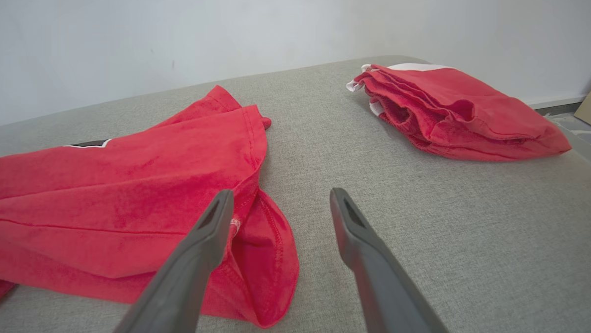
delta depth the point at 97,137 vs the point at 302,164 (meters)? A rough figure will do. Number only.

0.06

From where this photo was taken, how far away is the point at 316,244 (meters)? A rough figure will do. Number only.

0.17

Can you tell how far the point at 271,134 is from the camera (meters)? A rough figure will do. Number only.

0.26

Estimate how far from the lens the point at 371,236 is. Use meters. A rough figure will do. Number only.

0.08

Q: distance between the point at 371,236 and the point at 500,100 (meters)? A rough figure will do. Number only.

0.26

Which one's further back, the point at 294,65 or the point at 500,100?

point at 294,65

